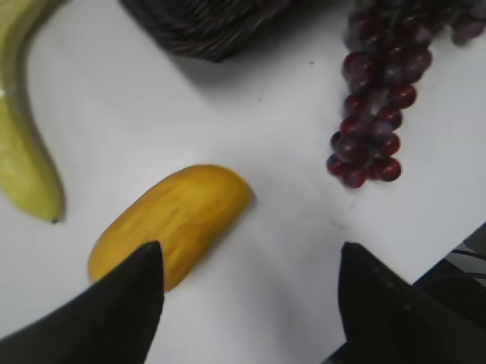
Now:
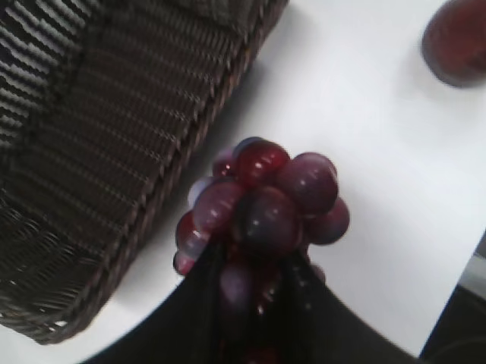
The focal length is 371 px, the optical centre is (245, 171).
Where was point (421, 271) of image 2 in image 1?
out of view
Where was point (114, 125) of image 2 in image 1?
out of view
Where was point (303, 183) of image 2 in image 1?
moved
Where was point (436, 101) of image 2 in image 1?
out of view
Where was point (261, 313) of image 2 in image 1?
moved
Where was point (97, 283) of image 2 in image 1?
[213, 26]
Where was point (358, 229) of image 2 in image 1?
[444, 109]
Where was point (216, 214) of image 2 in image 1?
moved
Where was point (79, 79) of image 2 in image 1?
out of view
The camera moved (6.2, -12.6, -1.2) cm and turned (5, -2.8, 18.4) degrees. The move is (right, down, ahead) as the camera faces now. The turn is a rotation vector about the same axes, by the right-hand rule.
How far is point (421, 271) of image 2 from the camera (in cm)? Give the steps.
In image 1: out of view, so can't triangulate
Depth by eye ≈ 31.0 cm
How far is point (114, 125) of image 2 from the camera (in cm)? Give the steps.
In image 1: out of view, so can't triangulate
Depth by eye ≈ 34.0 cm
